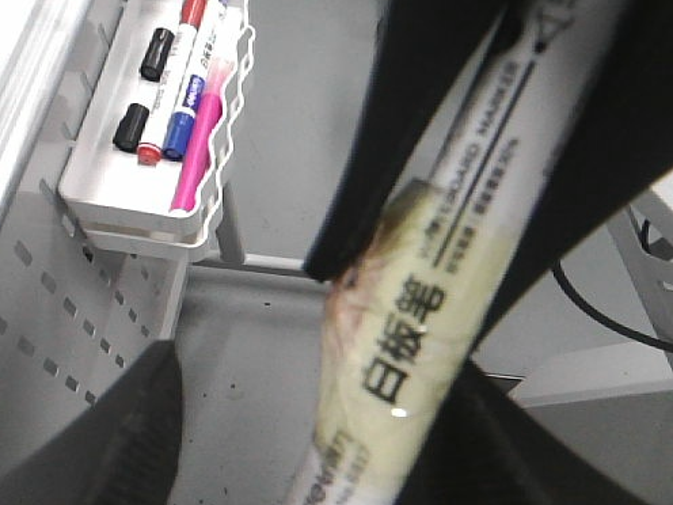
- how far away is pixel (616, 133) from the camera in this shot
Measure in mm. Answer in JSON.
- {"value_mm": 99}
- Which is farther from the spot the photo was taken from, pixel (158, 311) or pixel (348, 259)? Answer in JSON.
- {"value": "pixel (158, 311)"}
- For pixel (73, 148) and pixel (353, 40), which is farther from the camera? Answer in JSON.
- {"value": "pixel (353, 40)"}
